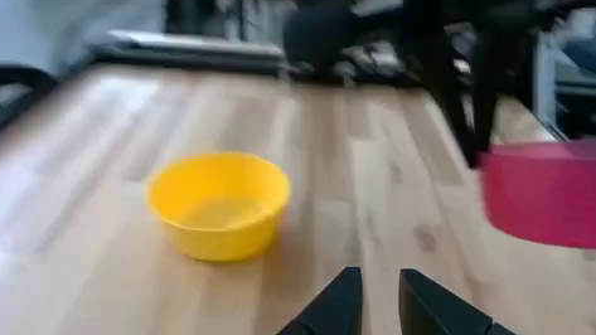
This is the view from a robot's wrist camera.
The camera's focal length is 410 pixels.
- the pink-red bowl @ 595,195 distance from fingertips: 13 cm.
